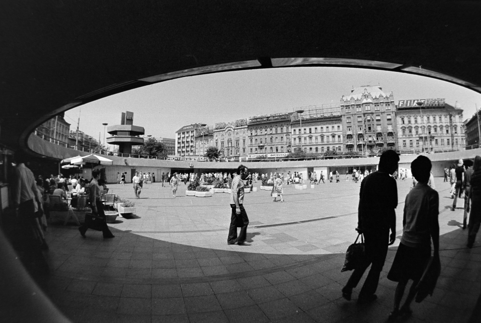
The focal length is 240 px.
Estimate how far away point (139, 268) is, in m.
3.04
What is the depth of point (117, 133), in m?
3.02
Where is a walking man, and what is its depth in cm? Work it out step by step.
Location: (375, 225)
Edges: (361, 303), (388, 150)
Size in pixels = √((388 − 361)² + (303 − 150)²) = 155 px
True size ≈ 166.6 cm
Distance from the camera = focal length × true size ÷ size in pixels = 240 × 166.6 ÷ 155 = 258.0 cm
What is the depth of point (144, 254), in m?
3.16
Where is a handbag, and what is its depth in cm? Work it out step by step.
Location: (354, 255)
Edges: (345, 271), (362, 233)
Size in pixels = √((362 − 345)² + (271 − 233)²) = 42 px
True size ≈ 46.8 cm
Distance from the camera = focal length × true size ÷ size in pixels = 240 × 46.8 ÷ 42 = 267.4 cm
